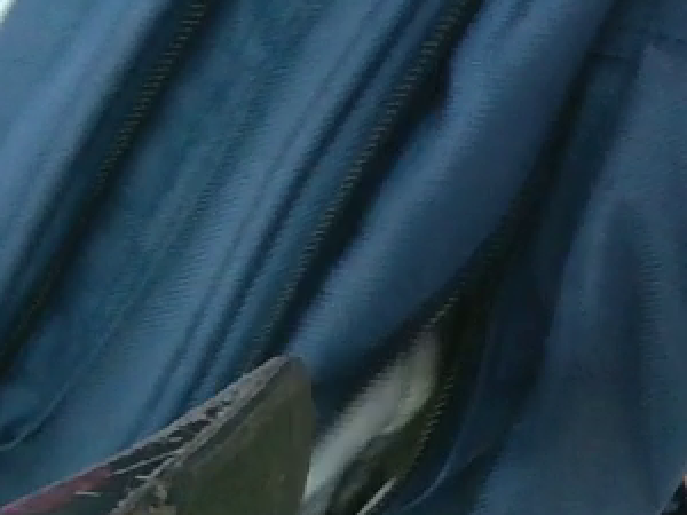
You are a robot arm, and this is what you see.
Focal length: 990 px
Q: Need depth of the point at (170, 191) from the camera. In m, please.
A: It's about 0.192 m away.
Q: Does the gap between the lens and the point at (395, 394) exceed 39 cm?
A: No.
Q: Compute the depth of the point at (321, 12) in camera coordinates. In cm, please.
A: 17.0 cm from the camera.
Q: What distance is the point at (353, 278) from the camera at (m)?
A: Approximately 0.164 m.
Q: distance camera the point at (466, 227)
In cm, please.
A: 15.9 cm or so.
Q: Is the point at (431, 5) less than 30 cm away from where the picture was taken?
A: Yes.
